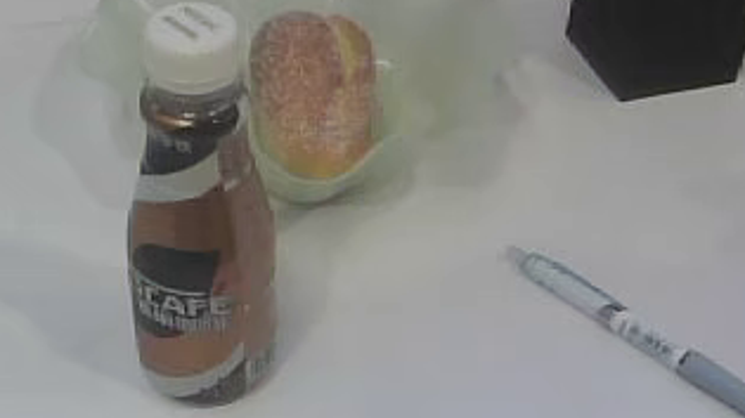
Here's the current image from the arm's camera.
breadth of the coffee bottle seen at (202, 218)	48 millimetres.
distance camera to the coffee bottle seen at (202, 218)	412 millimetres.
